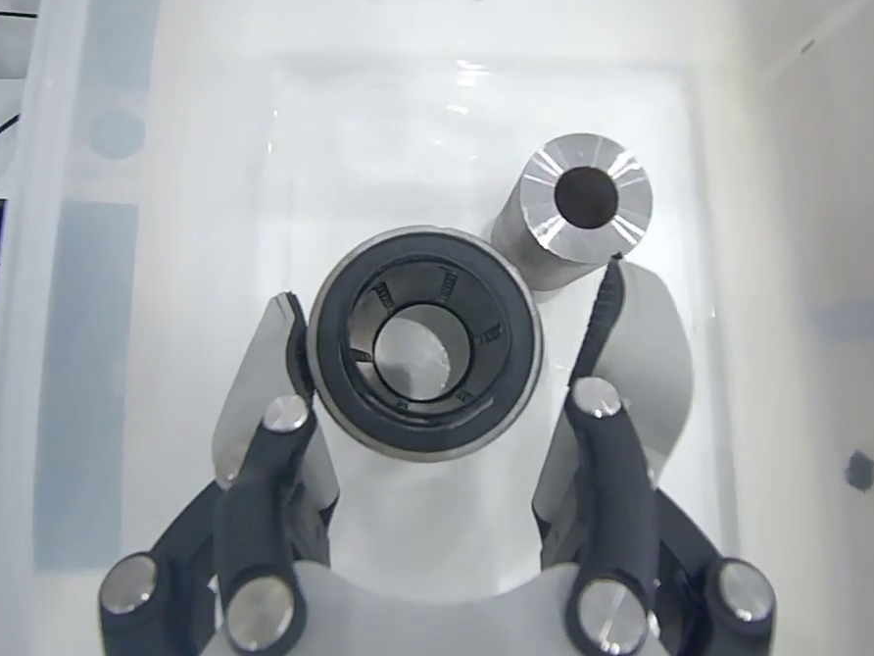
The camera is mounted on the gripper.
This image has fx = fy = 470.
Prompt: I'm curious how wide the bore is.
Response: 0.7 inches.

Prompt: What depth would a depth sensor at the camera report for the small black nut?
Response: 4.6 inches.

